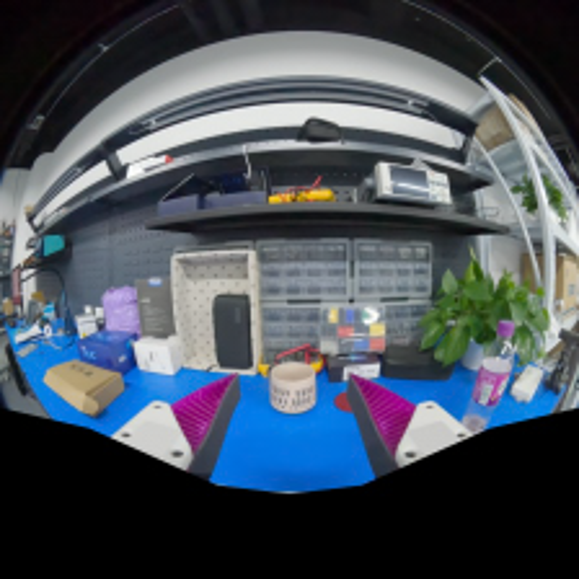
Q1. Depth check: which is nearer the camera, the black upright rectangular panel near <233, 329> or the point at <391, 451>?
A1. point at <391, 451>

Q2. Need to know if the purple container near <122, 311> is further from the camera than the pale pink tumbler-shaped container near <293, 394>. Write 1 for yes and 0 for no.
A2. 1

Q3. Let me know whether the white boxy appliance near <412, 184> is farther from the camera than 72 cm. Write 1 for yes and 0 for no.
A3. 0

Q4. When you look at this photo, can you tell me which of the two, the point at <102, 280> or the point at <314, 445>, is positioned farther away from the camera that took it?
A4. point at <102, 280>

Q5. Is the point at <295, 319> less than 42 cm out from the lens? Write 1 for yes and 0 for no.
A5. 0

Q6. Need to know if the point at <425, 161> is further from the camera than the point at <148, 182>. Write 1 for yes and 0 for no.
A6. 0

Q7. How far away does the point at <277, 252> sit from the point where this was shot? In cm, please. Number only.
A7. 65.2

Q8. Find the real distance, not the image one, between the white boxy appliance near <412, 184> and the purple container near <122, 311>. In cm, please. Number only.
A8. 95.9

